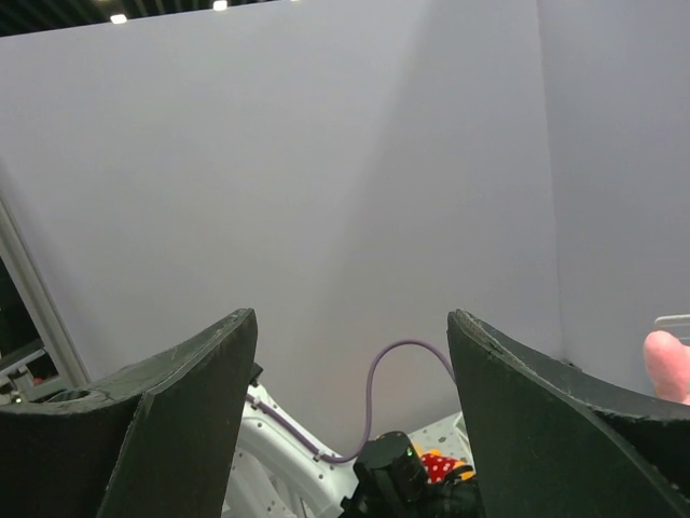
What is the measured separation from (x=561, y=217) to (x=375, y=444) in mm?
734

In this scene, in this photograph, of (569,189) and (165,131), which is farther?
(569,189)

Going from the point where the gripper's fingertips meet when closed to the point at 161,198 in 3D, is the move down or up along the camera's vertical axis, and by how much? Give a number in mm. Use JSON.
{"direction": "up", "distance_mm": 132}

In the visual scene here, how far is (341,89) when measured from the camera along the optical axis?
76.4cm

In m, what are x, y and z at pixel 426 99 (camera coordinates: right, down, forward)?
(0.141, -0.320, 0.818)

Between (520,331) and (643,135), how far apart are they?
1.683ft

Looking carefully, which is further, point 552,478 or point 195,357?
point 195,357

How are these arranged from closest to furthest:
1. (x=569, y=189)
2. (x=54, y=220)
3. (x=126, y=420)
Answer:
1. (x=126, y=420)
2. (x=54, y=220)
3. (x=569, y=189)

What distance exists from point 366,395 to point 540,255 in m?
0.524

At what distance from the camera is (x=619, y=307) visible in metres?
0.872

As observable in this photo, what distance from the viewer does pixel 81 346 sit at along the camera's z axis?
2.419 ft

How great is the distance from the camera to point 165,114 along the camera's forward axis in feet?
2.255

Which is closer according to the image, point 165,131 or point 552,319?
point 165,131

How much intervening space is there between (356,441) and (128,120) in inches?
31.04

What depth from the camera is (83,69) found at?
63.8 cm

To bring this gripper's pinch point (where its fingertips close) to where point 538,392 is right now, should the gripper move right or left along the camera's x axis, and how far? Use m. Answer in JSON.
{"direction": "right", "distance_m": 0.035}

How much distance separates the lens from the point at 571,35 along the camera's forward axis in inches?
31.00

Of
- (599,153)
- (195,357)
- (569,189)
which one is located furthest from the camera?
(569,189)

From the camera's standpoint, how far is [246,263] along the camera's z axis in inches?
31.07

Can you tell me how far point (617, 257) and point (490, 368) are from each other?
0.891 m

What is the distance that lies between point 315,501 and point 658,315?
70.8 cm

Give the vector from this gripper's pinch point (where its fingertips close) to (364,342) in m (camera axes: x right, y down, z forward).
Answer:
(0.026, 0.147, 0.760)

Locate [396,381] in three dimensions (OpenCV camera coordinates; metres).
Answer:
(0.096, 0.262, 0.959)

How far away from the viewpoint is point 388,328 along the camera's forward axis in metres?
0.920

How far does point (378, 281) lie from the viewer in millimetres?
883

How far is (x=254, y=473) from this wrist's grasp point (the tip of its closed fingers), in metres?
0.514

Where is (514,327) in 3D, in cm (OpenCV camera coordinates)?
(39.4, 15.1, 103.3)
